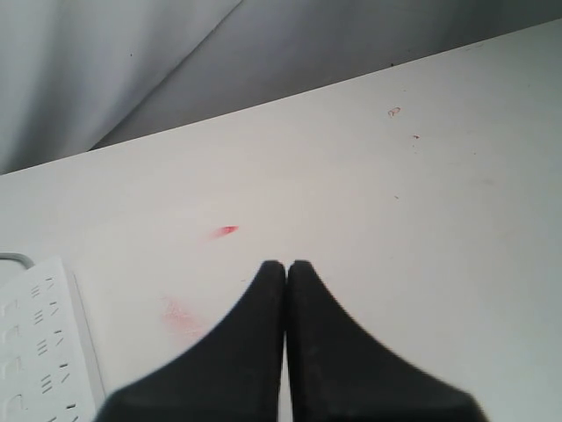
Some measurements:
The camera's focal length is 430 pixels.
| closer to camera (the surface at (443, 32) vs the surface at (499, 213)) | the surface at (499, 213) |
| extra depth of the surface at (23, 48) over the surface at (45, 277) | 24.9cm |
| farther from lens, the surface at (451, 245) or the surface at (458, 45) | the surface at (458, 45) |
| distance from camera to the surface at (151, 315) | 38.2cm |
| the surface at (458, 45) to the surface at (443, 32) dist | 3.4cm |
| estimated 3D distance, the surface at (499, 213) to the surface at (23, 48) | 70.9cm |
